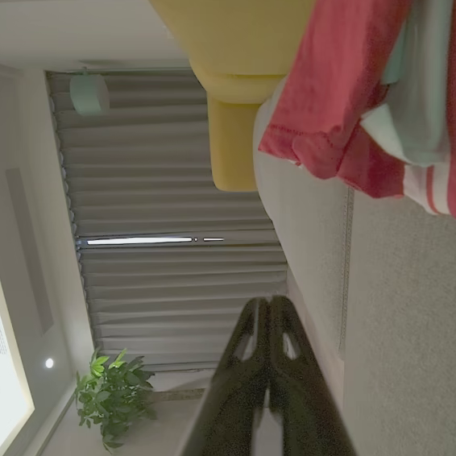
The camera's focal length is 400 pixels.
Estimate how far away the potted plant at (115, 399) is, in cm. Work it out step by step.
True size ~ 71.0 cm
Edges: (111, 362), (121, 445)
Size in pixels = sqrt((121 - 111)**2 + (445 - 362)**2) = 84 px
Distance = focal length * true size / size in pixels = 400 * 71.0 / 84 = 338.1 cm
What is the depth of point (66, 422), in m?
3.651
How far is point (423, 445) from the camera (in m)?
0.235
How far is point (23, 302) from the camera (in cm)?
337.3
